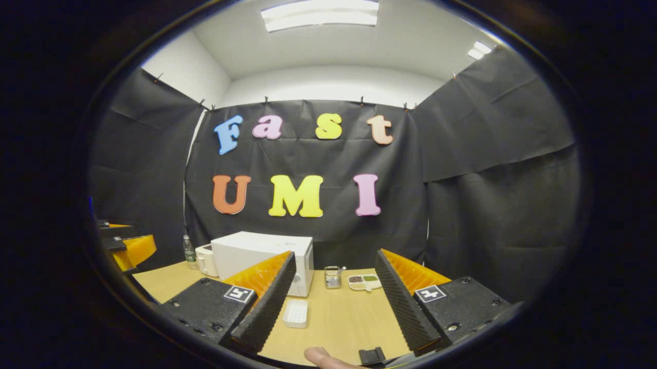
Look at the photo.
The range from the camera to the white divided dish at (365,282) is 65 centimeters.
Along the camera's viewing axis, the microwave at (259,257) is 53 centimeters out.
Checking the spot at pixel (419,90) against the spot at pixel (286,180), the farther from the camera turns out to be the spot at pixel (419,90).
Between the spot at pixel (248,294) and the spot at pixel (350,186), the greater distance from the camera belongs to the spot at pixel (350,186).
